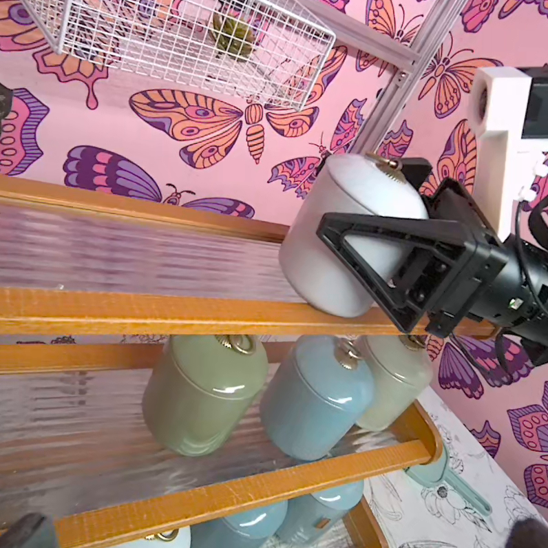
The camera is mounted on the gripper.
If tape were laid horizontally from the left edge of the picture, which would it reach using less tape, the green canister at x=211, y=372 or the light blue canister at x=321, y=387?
[a] the green canister
[b] the light blue canister
-> [a] the green canister
If the green canister at x=211, y=372 slid into the light blue canister at x=321, y=387, which way would the light blue canister at x=321, y=387 get knocked from the camera's view, right or left?
[a] left
[b] right
-> [b] right
